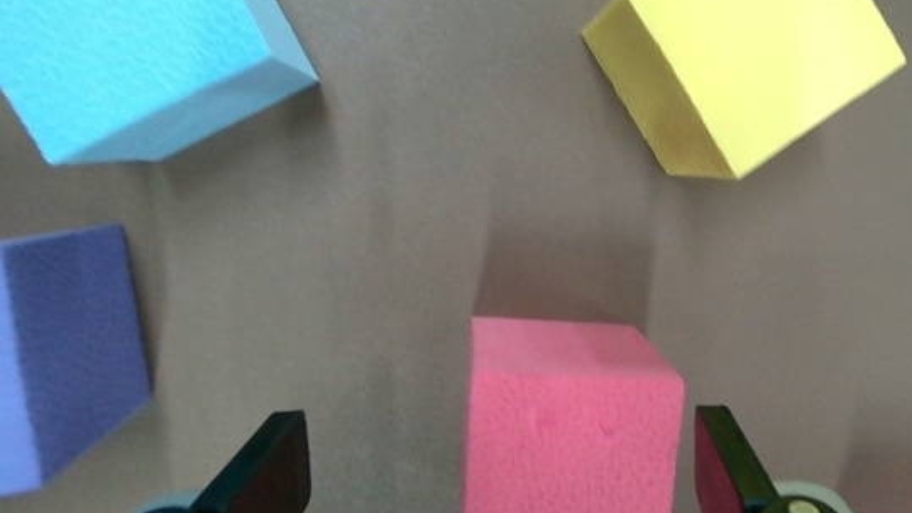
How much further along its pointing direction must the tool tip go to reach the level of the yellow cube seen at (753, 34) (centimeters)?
2.6 cm.

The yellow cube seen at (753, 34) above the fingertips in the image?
Yes.

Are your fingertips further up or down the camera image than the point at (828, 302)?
Down.

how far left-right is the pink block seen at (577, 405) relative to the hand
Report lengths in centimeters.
2.0 cm right.

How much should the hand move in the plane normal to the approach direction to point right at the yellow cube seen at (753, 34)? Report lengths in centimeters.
6.8 cm right and 9.7 cm up.

